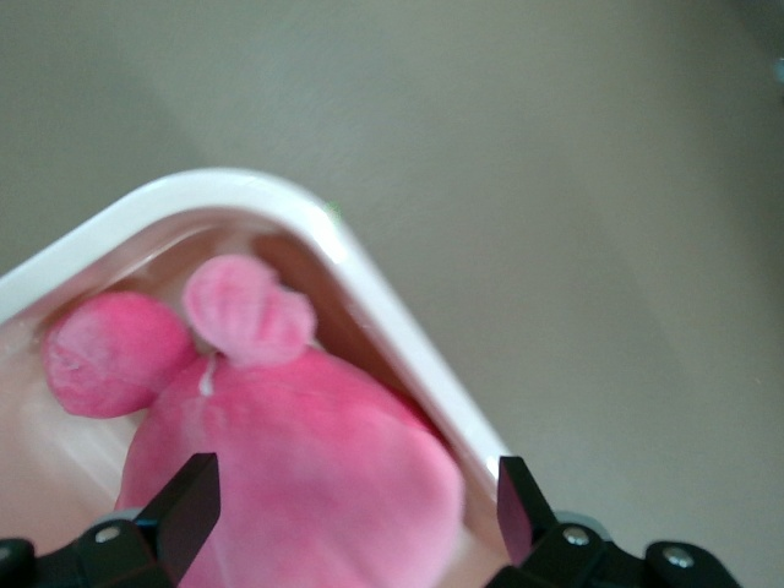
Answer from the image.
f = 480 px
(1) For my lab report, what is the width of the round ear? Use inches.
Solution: 1.7
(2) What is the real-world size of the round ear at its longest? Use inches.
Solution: 2.4
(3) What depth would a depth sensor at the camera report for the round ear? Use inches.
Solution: 8.5
